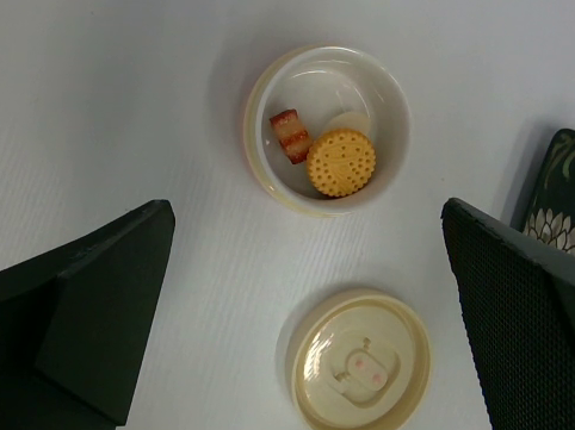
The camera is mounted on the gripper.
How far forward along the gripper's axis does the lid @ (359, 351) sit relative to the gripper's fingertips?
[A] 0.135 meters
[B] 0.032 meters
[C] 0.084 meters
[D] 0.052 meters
B
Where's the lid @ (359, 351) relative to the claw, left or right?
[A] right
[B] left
A
